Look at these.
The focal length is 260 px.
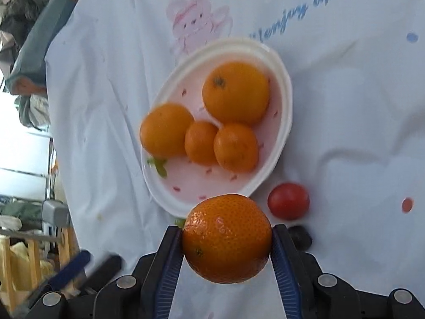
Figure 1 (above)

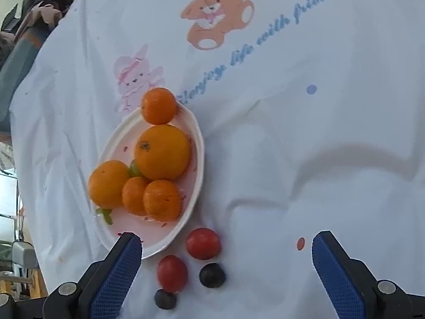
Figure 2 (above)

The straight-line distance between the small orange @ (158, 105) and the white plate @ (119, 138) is 118 mm.
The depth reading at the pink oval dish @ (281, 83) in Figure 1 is 220 mm.
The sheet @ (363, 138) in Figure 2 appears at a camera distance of 186 mm.
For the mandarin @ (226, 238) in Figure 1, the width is 39 mm.
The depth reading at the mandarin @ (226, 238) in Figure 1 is 104 mm.
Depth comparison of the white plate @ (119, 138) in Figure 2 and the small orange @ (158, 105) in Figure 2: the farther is the white plate.
